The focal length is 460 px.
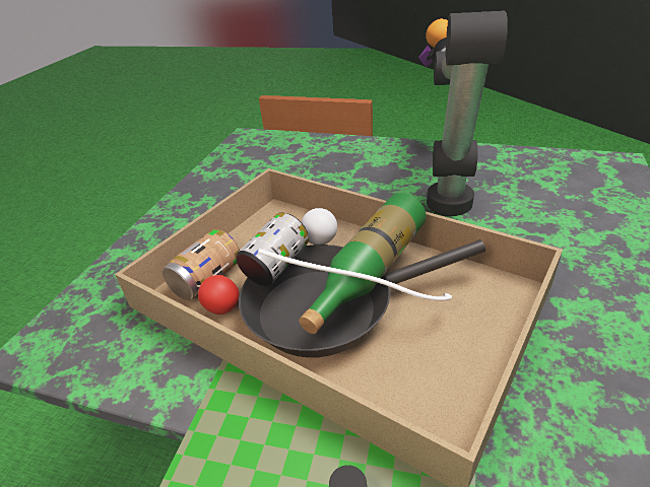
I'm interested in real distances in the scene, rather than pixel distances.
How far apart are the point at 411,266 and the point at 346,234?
0.20m

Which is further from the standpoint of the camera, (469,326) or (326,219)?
(326,219)

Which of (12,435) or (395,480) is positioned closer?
(395,480)

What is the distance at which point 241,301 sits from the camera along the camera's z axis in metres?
0.73

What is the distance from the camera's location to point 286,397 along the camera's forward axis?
2.099 ft

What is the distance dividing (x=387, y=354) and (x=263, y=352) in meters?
0.19

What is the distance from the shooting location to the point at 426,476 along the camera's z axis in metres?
0.54

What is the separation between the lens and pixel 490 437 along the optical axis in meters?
0.57

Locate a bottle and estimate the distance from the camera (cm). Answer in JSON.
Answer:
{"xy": [367, 256], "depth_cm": 68.6}

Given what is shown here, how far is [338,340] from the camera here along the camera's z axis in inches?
27.72

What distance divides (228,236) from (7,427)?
1301 millimetres

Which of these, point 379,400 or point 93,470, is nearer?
point 379,400

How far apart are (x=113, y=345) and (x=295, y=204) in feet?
1.52

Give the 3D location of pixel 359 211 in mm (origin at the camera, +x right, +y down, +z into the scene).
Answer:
(68, -64, 923)

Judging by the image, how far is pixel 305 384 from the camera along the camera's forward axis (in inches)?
23.30

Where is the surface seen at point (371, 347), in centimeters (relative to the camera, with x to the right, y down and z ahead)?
(6.9, 15.6, 69.4)

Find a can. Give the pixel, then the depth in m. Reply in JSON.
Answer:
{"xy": [276, 240], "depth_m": 0.737}

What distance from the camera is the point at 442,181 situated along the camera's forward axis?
936 mm

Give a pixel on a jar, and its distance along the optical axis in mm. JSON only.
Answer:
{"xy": [200, 263], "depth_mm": 777}

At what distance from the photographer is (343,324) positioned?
72.9cm
